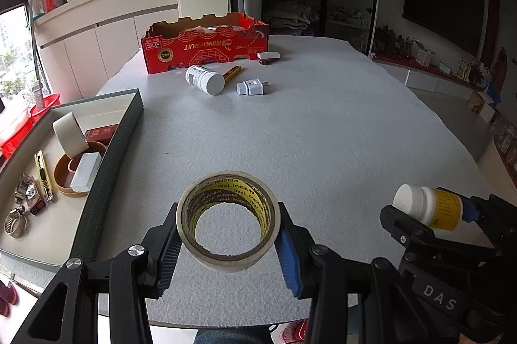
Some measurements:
Which way should the grey tray at <115, 155> be pushed to move it toward the nearest side edge of the photo, left or right? Answer in JSON.
=> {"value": "left"}
If a wiper moved rightward across the whole photo, which would it pass later, the tape roll or the white block at <85, 172>? Answer in JSON.
=> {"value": "the tape roll"}
Would the claim 'the plug sits to the left of the white block at <85, 172> from the camera's view' be accurate? Answer in JSON.
=> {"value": "no"}
Between the grey tray at <115, 155> and the image centre, which has the larger pixel x-coordinate, the object or the centre? Answer in JSON.
=> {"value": "the centre"}
